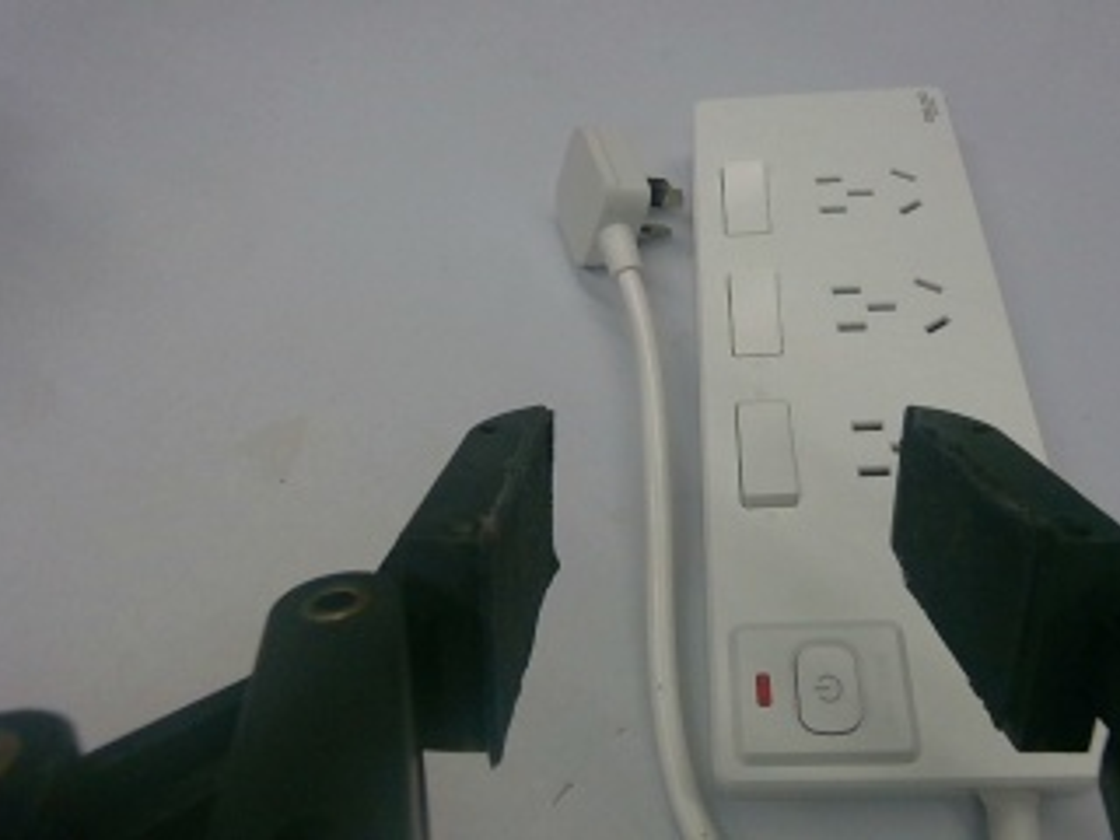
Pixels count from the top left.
Set the gripper width for the power button at [831, 705]: how wide is it? I need it in millimetres. Answer in a sentence.
=> To grasp the power button at [831, 705], the gripper must open about 13 mm.
Whats the length of the power button at [831, 705]
I need it in millimetres. Answer in a sentence.
=> The true length of the power button at [831, 705], not its pixel size, is 18 mm.
